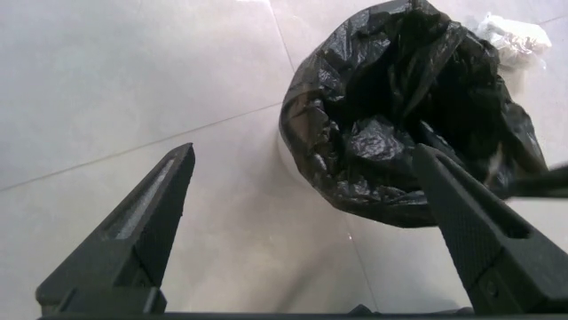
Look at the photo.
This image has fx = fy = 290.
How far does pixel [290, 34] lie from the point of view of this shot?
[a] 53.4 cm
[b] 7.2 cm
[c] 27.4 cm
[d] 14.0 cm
a
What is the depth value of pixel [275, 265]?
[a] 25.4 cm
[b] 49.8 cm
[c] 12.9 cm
b
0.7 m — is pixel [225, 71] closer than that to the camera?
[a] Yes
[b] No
a
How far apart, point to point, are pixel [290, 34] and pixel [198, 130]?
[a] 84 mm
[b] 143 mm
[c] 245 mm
c
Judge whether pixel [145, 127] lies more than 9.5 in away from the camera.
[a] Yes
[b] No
a
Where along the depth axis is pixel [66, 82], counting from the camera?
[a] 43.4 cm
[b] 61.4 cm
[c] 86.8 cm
a
